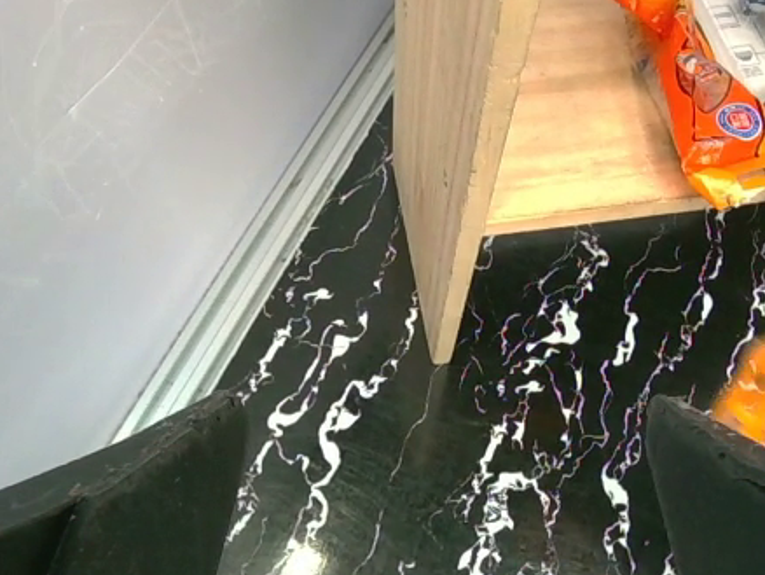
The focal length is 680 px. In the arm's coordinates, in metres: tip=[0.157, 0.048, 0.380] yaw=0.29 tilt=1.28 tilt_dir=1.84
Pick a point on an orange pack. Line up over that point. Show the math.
Orange pack: pixel (734, 152)
Spot straight below the gripper: (411, 557)
Error right in the picture: about 0.159 m
Error up in the picture: about 0.189 m
Picture right, in the arm's axes = (cos(yaw), sin(yaw)) = (cos(0.29), sin(0.29)) = (0.958, 0.286)
Picture up, in the arm's axes = (-sin(yaw), cos(yaw)) = (-0.286, 0.958)
Move = error right * picture right + error up * picture up = 0.159 * (0.958, 0.286) + 0.189 * (-0.286, 0.958) = (0.098, 0.227) m
Goal = tip + move = (0.157, 0.048) + (0.098, 0.227) = (0.255, 0.275) m
Length of the move = sqrt(0.098^2 + 0.227^2) = 0.247 m
Lined up before moving (within 0.02 m)? 0.247 >= 0.02, so no
